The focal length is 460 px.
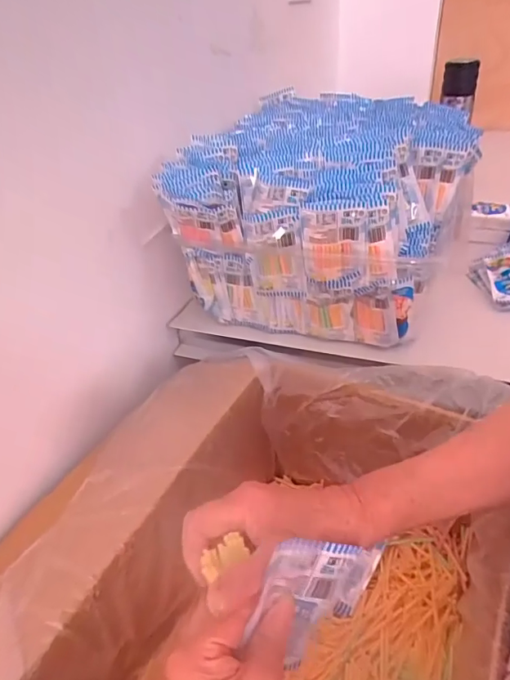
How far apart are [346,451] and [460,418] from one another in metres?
0.14

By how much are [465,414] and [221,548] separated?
10.14 inches

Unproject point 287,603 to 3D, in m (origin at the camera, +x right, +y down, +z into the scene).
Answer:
(0.020, 0.166, 0.288)

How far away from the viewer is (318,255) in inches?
18.51

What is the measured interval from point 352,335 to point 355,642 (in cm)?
31.8

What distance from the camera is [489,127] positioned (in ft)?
4.38

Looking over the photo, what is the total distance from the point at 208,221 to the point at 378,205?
0.17m

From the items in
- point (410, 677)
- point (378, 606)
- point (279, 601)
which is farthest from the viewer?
point (378, 606)

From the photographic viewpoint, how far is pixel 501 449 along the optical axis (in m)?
0.29

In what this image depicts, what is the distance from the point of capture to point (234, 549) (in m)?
0.30

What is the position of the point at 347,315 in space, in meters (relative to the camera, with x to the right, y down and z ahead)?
(0.107, -0.029, 0.530)

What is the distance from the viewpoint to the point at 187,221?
480 millimetres

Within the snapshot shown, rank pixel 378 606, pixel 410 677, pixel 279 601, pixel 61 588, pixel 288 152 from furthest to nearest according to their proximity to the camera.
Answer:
pixel 288 152, pixel 378 606, pixel 410 677, pixel 61 588, pixel 279 601

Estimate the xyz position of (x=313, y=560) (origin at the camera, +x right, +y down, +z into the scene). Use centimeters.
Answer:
(3.6, 13.6, 28.4)

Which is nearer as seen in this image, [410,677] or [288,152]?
[410,677]

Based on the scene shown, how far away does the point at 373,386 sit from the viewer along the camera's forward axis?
0.45 metres

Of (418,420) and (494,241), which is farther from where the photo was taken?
(494,241)

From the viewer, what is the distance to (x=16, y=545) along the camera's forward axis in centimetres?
37.5

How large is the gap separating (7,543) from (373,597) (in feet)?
1.17

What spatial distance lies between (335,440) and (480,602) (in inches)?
8.39

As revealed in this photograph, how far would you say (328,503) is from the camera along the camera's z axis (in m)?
0.31

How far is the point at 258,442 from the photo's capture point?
527 millimetres
